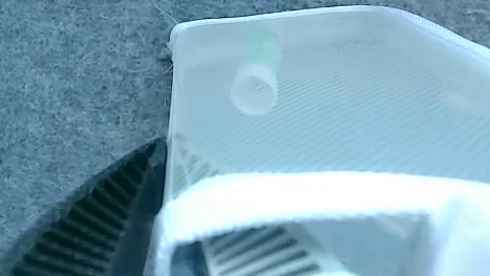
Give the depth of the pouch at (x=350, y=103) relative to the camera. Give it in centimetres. Approximately 24.1 centimetres.
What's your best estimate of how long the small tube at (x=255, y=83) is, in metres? close to 0.044 metres
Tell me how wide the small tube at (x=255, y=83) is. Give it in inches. Roughly 0.8 inches.
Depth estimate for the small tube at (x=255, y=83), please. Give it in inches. It's about 9.6 inches away.
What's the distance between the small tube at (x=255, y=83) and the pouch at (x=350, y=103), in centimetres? Looks like 4.9 centimetres.
